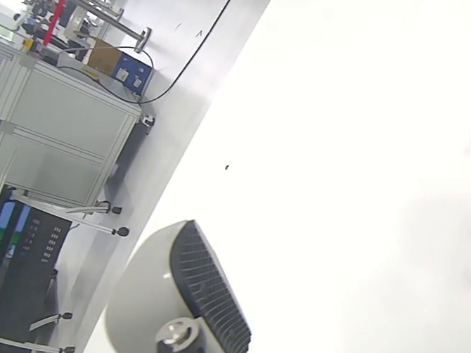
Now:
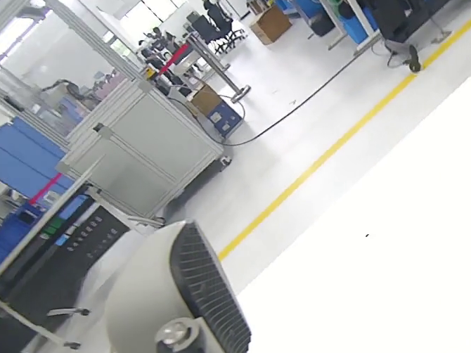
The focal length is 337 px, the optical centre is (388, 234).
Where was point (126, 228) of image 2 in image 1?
[69, 223]
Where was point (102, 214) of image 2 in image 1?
[38, 215]
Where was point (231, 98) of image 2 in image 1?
[134, 47]
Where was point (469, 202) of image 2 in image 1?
[321, 84]
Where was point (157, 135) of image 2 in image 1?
[62, 113]
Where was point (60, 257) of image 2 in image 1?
[15, 269]
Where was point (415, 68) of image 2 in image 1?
out of view
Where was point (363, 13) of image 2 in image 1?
out of view
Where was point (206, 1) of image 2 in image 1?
out of view
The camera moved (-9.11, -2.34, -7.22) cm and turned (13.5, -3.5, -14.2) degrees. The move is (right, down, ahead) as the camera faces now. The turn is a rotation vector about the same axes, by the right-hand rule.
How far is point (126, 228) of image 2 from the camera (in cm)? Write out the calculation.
Same point in image 1: (69, 223)
Lens distortion: too large to triangulate
Depth by eye ≈ 242.0 cm
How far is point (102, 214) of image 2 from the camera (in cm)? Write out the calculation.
Same point in image 1: (38, 215)
Lens distortion: too large to triangulate
Depth by eye ≈ 231.3 cm
